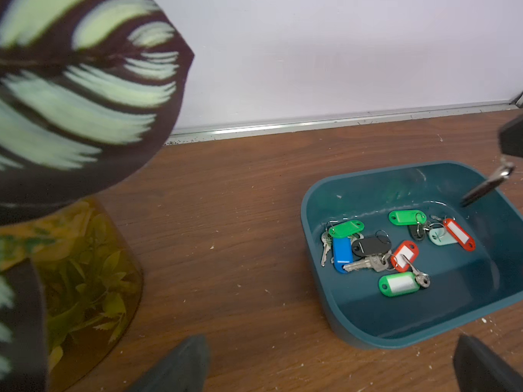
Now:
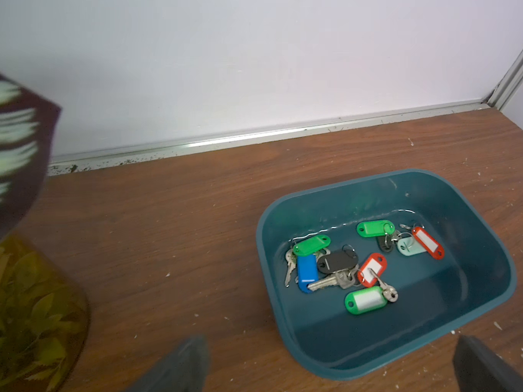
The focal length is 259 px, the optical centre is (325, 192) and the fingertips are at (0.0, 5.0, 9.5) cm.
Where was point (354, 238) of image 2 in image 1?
[386, 225]
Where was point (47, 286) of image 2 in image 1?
[110, 248]
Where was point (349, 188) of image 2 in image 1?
[385, 176]
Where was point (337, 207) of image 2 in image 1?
[371, 194]
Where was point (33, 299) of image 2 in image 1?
[104, 255]
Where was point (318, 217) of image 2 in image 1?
[353, 203]
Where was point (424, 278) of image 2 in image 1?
[455, 267]
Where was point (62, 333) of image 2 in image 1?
[123, 291]
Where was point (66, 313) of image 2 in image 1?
[127, 273]
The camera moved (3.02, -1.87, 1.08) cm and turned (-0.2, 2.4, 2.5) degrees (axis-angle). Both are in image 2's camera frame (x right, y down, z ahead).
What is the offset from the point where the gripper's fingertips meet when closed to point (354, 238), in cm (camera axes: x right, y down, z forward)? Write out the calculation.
In image 1: (386, 225)
Lens distortion: small
With the camera's turn undone = (386, 225) rotated by (0.2, -2.4, -2.5) degrees = (376, 221)
Shift in x = 376 - 354 = 22 px
Pixels from centre = 376 - 325 = 51 px
Depth = (focal length × move right - pixels from centre × move ahead) / shift = (259 × 3.02 - 51 × 1.08) / 22 = (782.18 - 55.08) / 22 = 727.1 / 22 = 33.1 cm
Right of the camera ≈ 3.6 cm
Down from the camera ≈ 5.4 cm
Offset = (right, down, depth) - fingertips = (3.6, 5.4, 33.1) - (0.0, 5.0, 9.5) = (3.6, 0.4, 23.6) cm
Between the fingers? no
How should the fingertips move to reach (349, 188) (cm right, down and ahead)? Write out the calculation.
In image 1: (385, 176)
Lens distortion: small
With the camera's turn undone = (385, 176) rotated by (0.2, -2.4, -2.5) degrees = (373, 173)
Shift in x = 373 - 349 = 24 px
Pixels from centre = 373 - 325 = 48 px
Depth = (focal length × move right - pixels from centre × move ahead) / shift = (259 × 3.02 - 48 × 1.08) / 24 = (782.18 - 51.84) / 24 = 730.34 / 24 = 30.4 cm
Right of the camera = (x - centre x) × depth / focal length = (349 - 325) × 30.4 / 259 = 2.8 cm
Down from the camera = (y - centre y) × depth / focal length = (188 - 192) × 30.4 / 259 = -0.5 cm
Offset = (right, down, depth) - fingertips = (2.8, -0.5, 30.4) - (0.0, 5.0, 9.5) = (2.8, -5.5, 20.9) cm
Between the fingers? no
